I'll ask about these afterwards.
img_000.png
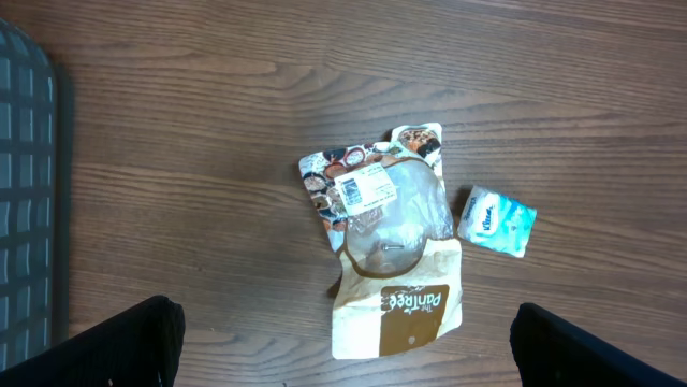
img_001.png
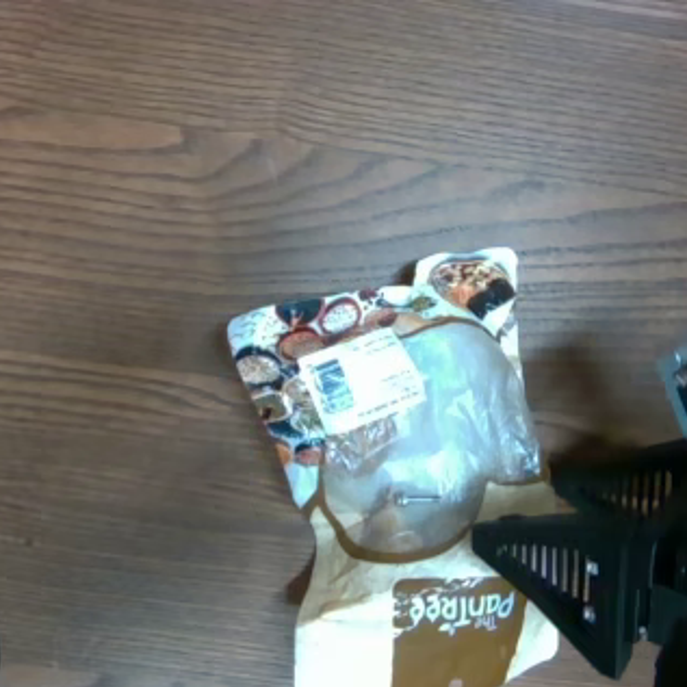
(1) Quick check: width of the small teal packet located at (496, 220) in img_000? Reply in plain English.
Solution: That'd be about 7.3 centimeters.
